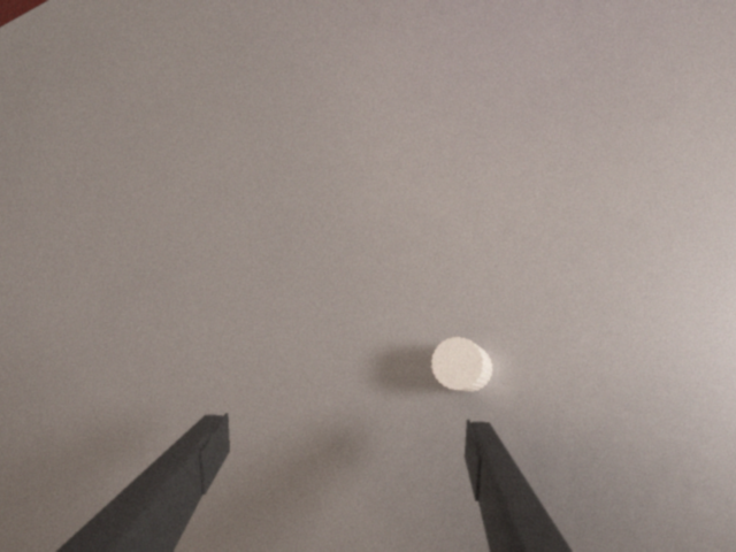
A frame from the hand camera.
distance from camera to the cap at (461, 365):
153 millimetres
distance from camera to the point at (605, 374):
157 millimetres
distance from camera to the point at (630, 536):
144 millimetres
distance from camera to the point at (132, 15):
292 millimetres
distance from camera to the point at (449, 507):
165 millimetres
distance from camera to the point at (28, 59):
318 millimetres
